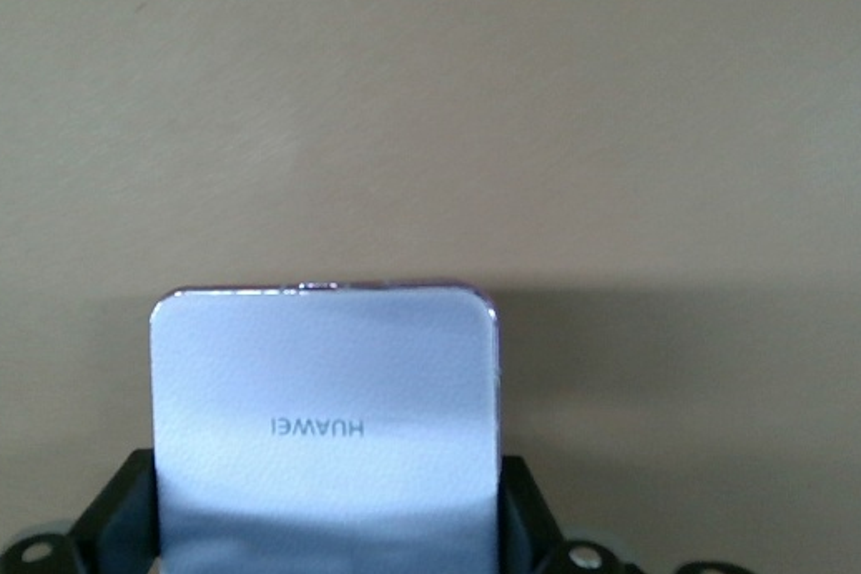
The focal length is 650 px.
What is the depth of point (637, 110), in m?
0.175
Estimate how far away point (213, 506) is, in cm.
13.1
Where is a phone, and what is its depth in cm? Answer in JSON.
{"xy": [328, 411], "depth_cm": 13.0}
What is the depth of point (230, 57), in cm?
17.4
